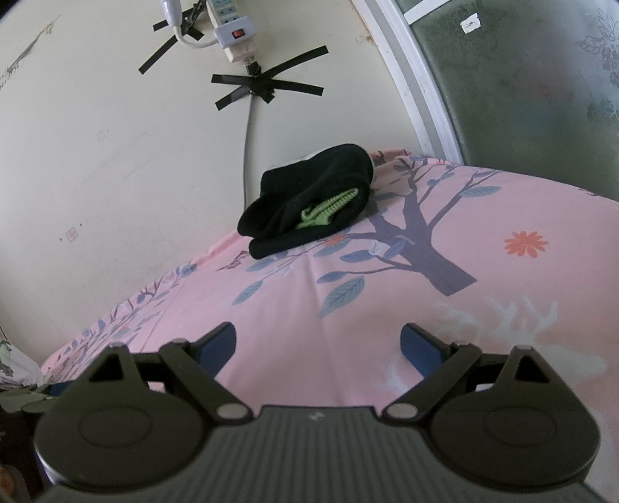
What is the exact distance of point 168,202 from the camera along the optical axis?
1.712 ft

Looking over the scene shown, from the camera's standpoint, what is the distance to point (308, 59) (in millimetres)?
475

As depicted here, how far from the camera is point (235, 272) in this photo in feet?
1.336

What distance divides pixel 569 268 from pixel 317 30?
575mm

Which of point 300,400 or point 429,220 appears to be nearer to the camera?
point 300,400

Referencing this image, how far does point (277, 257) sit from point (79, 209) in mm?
485

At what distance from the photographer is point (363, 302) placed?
0.680ft

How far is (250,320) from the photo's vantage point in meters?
0.260

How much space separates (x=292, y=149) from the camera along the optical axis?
1.739ft

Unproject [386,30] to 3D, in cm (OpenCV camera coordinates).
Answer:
(14.0, -42.0, 42.0)

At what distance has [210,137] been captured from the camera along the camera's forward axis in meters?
0.496

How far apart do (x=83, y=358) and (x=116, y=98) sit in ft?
1.712

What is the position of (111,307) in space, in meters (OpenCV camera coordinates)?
(-0.472, 0.129, 0.568)

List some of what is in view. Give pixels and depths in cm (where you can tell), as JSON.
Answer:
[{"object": "sheet", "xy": [387, 302], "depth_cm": 19.5}, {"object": "power strip", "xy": [224, 11]}, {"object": "taped cable", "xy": [248, 127]}]

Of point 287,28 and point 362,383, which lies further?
point 287,28

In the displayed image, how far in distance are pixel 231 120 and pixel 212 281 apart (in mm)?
299

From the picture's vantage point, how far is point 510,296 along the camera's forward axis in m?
0.140

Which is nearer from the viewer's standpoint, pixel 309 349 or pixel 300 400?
pixel 300 400
